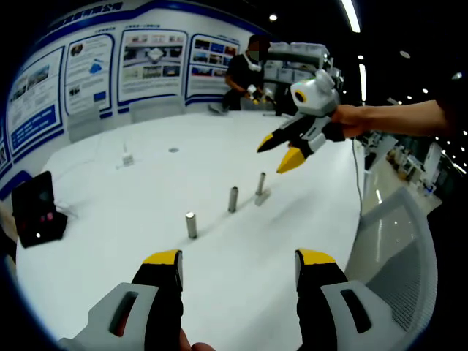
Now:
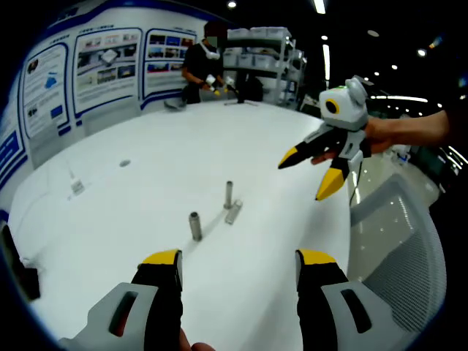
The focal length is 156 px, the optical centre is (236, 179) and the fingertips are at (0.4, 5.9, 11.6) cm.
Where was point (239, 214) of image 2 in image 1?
[266, 201]
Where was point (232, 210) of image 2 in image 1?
[261, 196]
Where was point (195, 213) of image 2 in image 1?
[236, 188]
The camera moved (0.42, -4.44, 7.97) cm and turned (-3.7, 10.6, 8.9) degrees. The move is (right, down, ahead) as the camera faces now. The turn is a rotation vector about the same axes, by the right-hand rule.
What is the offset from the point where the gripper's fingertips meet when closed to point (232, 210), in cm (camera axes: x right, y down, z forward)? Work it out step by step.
Same point in image 1: (261, 196)
Lens distortion: small
Corrected for the turn = (261, 196) rotated by (3.7, -10.6, -8.9) degrees = (233, 184)
Parallax in y = 184 − 210 = -26 px
Pixels from centre = 184 − 179 = 5 px
Depth = (focal length × move down − pixels from centre × move ahead) / parallax = (156 × (-4.44) − 5 × 7.97) / (-26) = (-692.64 − 39.85) / (-26) = -732.49 / (-26) = 28.2 cm
Right of the camera = (x − centre x) × depth / focal length = (232 − 236) × 28.2 / 156 = -0.7 cm
Down from the camera = (y − centre y) × depth / focal length = (210 − 179) × 28.2 / 156 = 5.6 cm
From the fingertips = (right, down, depth) − fingertips = (-0.7, 5.6, 28.2) − (0.4, 5.9, 11.6) = (-1.1, -0.3, 16.6) cm
Between the fingers? no
